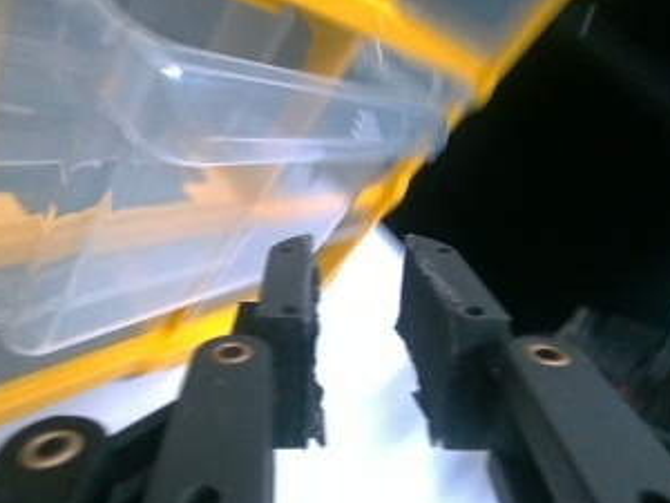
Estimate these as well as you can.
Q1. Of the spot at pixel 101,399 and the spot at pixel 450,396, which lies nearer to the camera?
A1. the spot at pixel 450,396

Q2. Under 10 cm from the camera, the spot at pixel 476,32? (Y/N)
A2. N

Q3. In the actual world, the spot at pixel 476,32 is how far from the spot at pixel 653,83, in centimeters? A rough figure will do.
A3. 99 cm

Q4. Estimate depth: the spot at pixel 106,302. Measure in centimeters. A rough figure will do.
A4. 18 cm

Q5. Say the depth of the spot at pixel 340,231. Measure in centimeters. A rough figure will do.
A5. 30 cm

